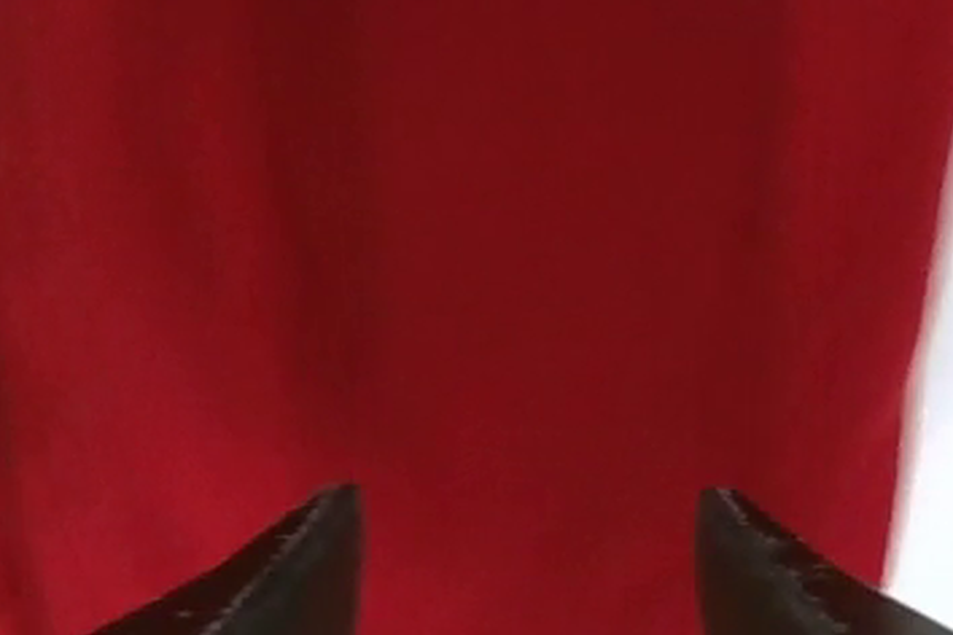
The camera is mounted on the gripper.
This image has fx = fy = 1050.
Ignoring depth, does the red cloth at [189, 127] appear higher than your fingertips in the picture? Yes.
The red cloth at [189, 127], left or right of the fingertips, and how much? 47 mm left to line up with the red cloth at [189, 127].
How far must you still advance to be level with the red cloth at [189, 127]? It's 38 mm.
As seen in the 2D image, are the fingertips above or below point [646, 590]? In the 2D image, the fingertips are above point [646, 590].
